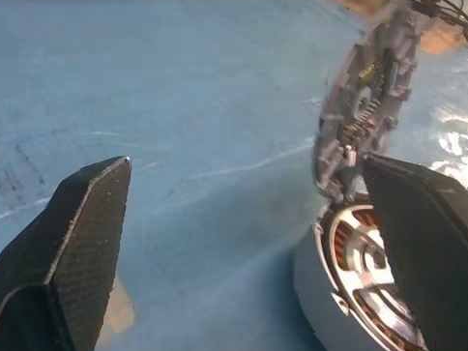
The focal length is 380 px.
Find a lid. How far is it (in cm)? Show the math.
Position in the image: (370, 90)
Opposite edges: (325, 195), (407, 1)
Apparent size = √((407 − 325)² + (195 − 1)²) = 211 px
True size ≈ 9.4 cm
Distance = focal length × true size / apparent size = 380 × 9.4 / 211 = 16.9 cm
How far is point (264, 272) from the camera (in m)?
0.178
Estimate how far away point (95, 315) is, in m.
0.077
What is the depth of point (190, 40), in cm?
36.4
